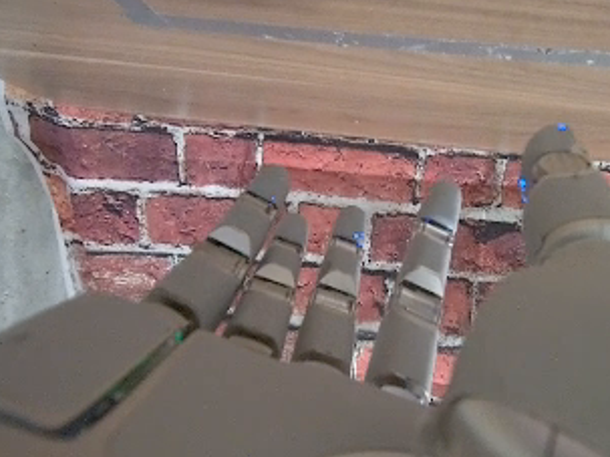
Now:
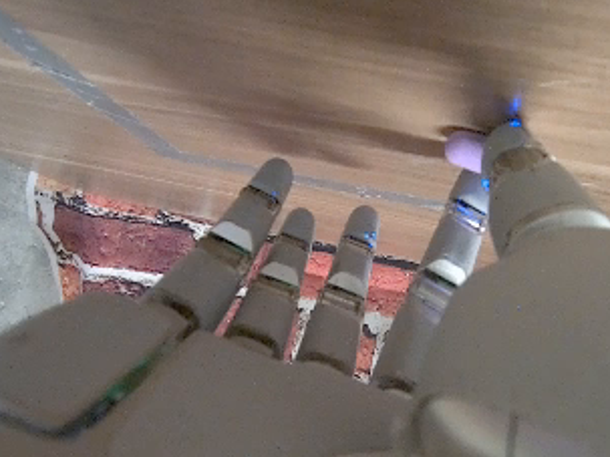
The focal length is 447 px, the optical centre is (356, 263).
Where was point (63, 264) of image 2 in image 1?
[48, 174]
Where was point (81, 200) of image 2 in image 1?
[53, 111]
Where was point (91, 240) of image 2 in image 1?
[71, 152]
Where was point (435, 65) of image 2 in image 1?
out of view
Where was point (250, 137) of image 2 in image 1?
out of view
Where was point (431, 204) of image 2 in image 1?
[409, 44]
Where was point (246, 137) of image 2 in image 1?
out of view
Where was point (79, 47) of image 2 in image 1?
out of view
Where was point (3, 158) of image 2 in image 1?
out of view
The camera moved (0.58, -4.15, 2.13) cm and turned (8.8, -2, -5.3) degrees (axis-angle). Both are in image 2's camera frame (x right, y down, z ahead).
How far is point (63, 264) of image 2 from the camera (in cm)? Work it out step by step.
Same point in image 1: (48, 174)
Lens distortion: small, but non-square pixels can throw off triangulation
Depth by eye ≈ 45.6 cm
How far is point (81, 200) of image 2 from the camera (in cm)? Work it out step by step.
Same point in image 1: (53, 111)
Lens distortion: small, but non-square pixels can throw off triangulation
Depth by eye ≈ 51.6 cm
